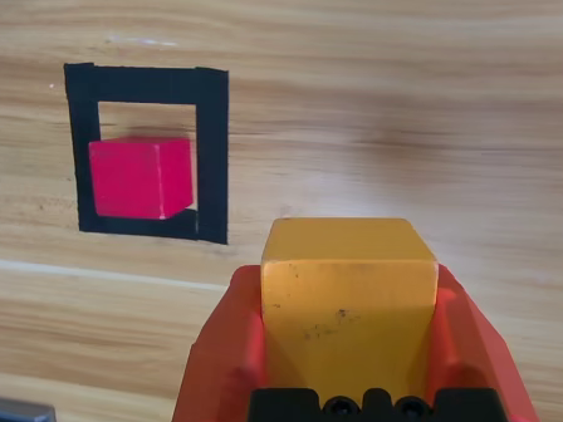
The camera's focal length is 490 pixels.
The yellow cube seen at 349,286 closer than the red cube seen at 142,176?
yep
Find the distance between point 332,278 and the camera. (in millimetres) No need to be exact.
113 millimeters
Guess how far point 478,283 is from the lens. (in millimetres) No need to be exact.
278 millimeters
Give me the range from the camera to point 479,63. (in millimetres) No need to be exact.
254 millimeters
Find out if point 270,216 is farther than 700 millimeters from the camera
nope
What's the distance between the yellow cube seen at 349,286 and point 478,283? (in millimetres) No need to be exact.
193 millimeters
